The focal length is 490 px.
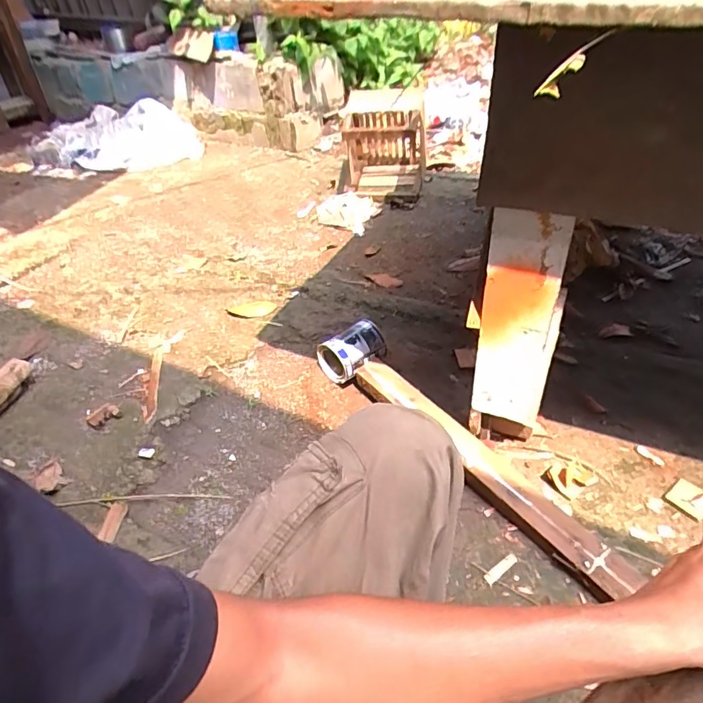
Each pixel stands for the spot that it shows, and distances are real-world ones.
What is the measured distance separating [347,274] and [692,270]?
0.99 m

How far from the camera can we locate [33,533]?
224 millimetres

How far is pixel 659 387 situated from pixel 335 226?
110.7 cm

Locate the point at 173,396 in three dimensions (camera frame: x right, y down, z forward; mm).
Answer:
(-402, 101, 1105)

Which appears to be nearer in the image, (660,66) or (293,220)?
(660,66)

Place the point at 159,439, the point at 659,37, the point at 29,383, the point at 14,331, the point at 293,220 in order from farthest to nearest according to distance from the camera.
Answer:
the point at 293,220
the point at 14,331
the point at 29,383
the point at 159,439
the point at 659,37

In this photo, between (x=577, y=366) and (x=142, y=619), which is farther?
(x=577, y=366)

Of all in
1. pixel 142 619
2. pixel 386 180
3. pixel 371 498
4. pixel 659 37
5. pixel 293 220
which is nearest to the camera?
pixel 142 619

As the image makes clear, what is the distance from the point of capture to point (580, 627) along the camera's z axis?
309 millimetres

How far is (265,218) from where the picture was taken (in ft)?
5.75

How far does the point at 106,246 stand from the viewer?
1683mm

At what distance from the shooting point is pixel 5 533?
0.696 feet

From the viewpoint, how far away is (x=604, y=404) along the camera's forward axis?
101.3cm

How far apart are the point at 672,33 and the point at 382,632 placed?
1.790 ft

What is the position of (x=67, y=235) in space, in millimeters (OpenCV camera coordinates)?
(-1048, -428, 1801)

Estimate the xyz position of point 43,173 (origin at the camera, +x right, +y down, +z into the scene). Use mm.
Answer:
(-1430, -825, 2267)

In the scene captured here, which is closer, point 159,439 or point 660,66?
point 660,66

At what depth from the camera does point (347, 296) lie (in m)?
1.39

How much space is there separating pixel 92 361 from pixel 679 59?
128.1cm

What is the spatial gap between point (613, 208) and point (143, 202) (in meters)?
1.89

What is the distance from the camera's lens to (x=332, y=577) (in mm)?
350

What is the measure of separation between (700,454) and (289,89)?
2365 millimetres

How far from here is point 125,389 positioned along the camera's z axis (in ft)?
3.74
